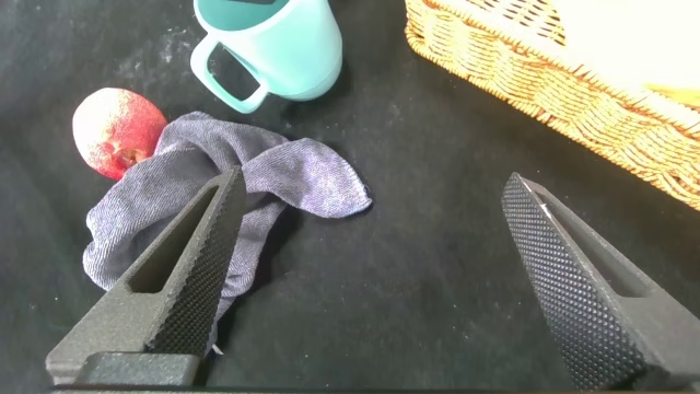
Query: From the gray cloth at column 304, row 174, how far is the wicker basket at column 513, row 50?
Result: They're about 15.4 cm apart.
